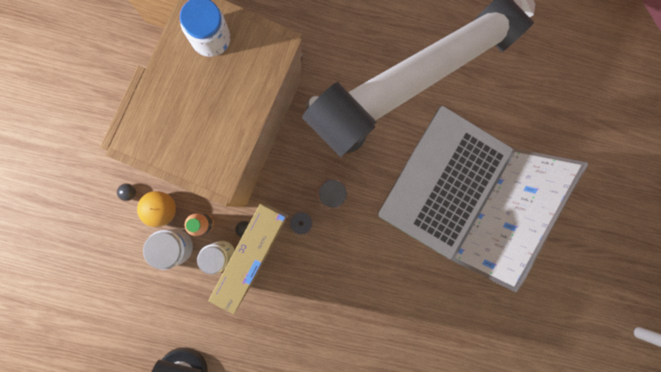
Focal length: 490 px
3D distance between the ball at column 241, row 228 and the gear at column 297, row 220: 134 mm.
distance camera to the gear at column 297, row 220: 1168 mm.
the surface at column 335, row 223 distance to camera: 1188 mm.
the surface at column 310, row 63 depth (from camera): 1203 mm.
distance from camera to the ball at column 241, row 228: 1134 mm.
